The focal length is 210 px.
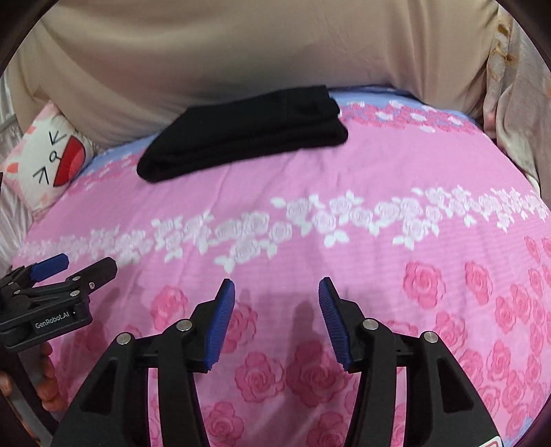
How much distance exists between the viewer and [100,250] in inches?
8.07

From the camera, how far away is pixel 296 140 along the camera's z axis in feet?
0.84

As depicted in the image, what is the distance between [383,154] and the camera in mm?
238

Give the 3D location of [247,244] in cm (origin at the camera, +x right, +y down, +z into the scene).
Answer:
(-2.4, 1.0, 17.5)

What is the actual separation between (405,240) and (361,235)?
39mm

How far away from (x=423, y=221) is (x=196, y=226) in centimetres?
21.4

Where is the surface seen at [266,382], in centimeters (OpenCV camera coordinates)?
(-0.6, 8.8, 10.3)

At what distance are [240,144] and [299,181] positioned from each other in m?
0.10

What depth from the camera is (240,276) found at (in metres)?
0.15

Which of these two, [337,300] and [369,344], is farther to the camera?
[337,300]

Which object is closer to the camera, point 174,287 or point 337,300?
point 337,300

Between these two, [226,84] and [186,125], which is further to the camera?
[226,84]

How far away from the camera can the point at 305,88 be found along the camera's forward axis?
31.0 cm

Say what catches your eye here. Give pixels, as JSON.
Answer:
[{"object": "pale patterned curtain", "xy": [517, 96]}]

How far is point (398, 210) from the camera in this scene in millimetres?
173

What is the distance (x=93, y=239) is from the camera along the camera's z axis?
8.87 inches

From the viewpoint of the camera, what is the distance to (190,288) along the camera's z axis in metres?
0.15

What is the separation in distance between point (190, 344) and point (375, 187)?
206mm
